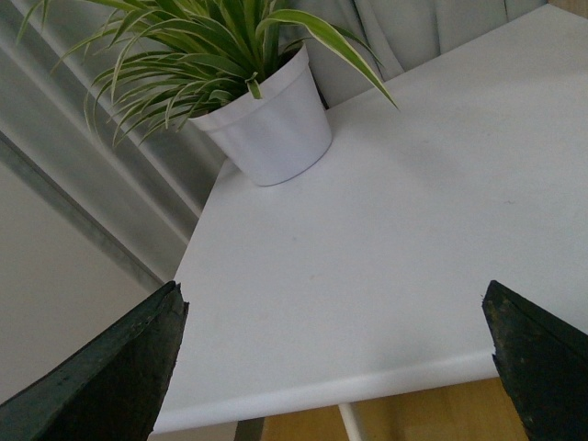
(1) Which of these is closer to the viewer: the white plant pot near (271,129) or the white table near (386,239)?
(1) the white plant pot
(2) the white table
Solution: (2)
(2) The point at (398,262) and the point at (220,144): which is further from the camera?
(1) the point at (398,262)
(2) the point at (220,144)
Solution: (2)
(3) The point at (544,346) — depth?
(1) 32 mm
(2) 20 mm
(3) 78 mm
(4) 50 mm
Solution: (3)
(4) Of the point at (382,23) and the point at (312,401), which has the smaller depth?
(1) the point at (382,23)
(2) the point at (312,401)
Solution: (2)
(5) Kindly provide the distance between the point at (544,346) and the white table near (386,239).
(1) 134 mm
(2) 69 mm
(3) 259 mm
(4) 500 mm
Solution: (3)
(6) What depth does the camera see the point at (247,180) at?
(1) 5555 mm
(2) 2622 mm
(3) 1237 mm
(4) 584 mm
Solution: (4)
